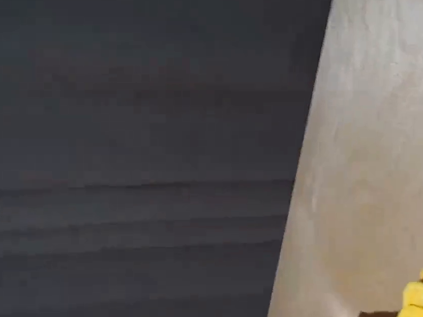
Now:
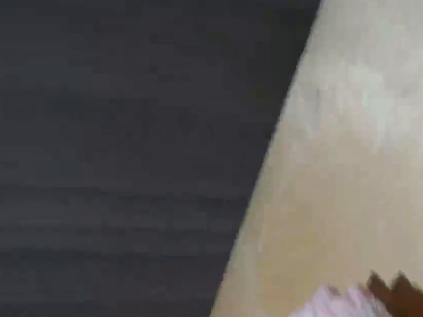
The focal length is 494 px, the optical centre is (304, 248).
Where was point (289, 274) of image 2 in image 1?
[349, 238]
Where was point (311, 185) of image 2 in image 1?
[366, 121]
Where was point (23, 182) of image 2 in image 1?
[82, 186]
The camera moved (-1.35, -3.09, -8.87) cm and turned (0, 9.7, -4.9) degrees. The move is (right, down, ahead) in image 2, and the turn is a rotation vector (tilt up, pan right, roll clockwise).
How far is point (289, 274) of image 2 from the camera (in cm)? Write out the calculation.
Same point in image 1: (349, 238)
Lens distortion: small
Corrected for the turn = (349, 238) rotated by (0, -9.7, 4.9) degrees = (266, 238)
Shift in y = 238 - 274 = -36 px
Pixels from centre = 238 - 248 = -10 px
Depth = (focal length · move down - pixels from centre · move ahead) / shift = (494 · (-3.09) - (-10) · (-8.87)) / (-36) = (-1526.46 - 88.7) / (-36) = -1615.16 / (-36) = 44.9 cm
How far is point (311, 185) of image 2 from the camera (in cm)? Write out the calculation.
Same point in image 1: (366, 121)
Lens distortion: small
Corrected for the turn = (366, 121) rotated by (0, -9.7, 4.9) degrees = (293, 124)
Shift in y = 124 - 185 = -61 px
Pixels from centre = 124 - 248 = -124 px
Depth = (focal length · move down - pixels from centre · move ahead) / shift = (494 · (-3.09) - (-124) · (-8.87)) / (-61) = (-1526.46 - 1099.88) / (-61) = -2626.34 / (-61) = 43.1 cm
